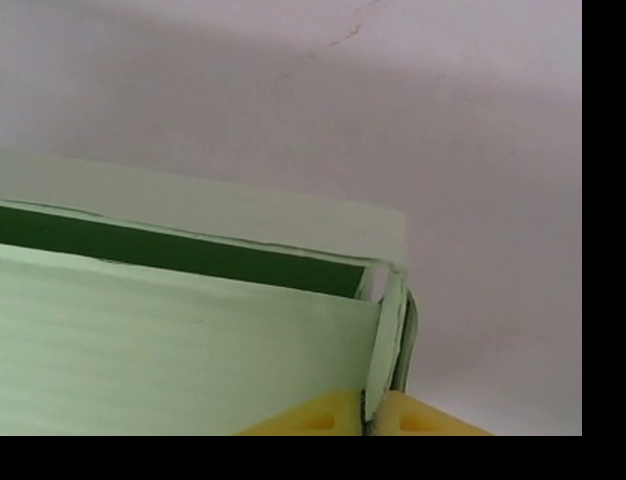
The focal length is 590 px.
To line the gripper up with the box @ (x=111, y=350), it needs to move 2 in left.
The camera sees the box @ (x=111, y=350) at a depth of 4 in.
